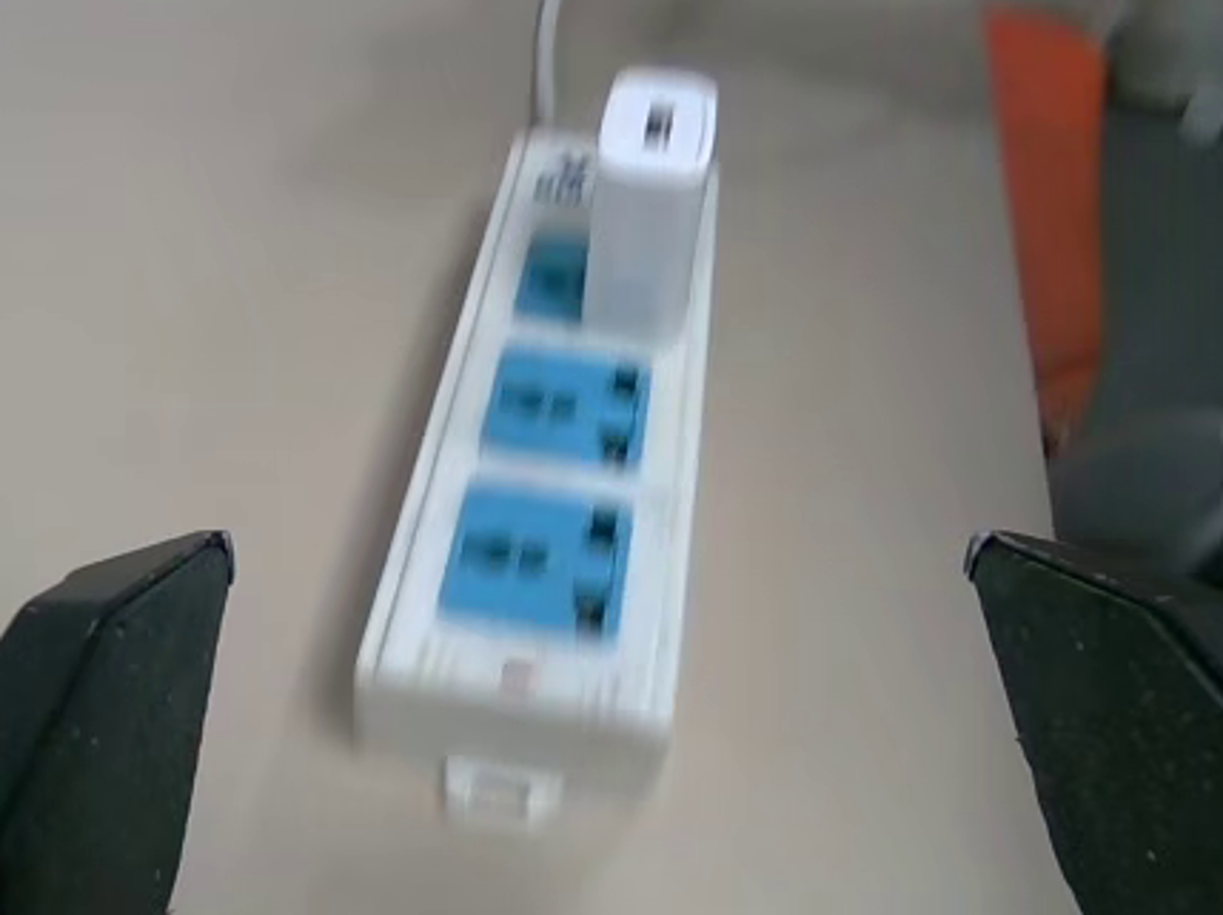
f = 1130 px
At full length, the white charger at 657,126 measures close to 56 mm.
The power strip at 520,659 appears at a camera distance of 200 mm.
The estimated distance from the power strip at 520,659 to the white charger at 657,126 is 111 mm.
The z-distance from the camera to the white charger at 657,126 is 226 mm.
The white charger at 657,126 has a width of 22 mm.
